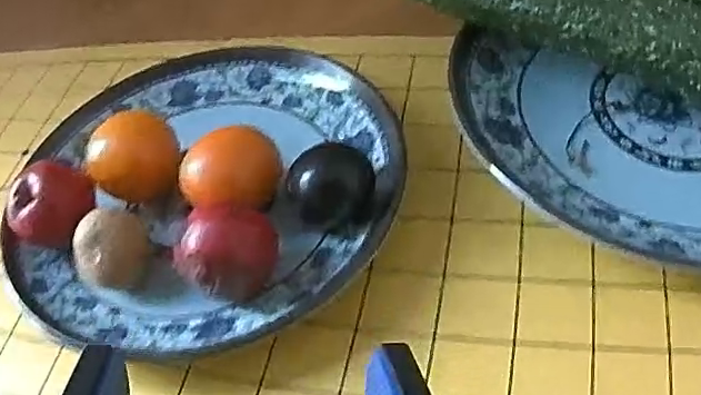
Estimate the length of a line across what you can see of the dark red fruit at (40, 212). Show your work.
Actual span ≈ 3.0 cm
Edges: (23, 239), (71, 167)
Span in pixels = √((71 - 23)² + (239 - 167)²) = 87 px
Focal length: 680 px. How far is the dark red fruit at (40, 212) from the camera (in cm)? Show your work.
Depth = focal length · actual span / span in pixels = 680 · 3.0 / 87 = 23.4 cm
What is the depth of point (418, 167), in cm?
23.8
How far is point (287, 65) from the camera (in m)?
0.28
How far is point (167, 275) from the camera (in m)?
0.23
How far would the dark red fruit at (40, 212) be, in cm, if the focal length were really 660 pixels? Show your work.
Depth = focal length · actual span / span in pixels = 660 · 3.0 / 87 = 22.8 cm
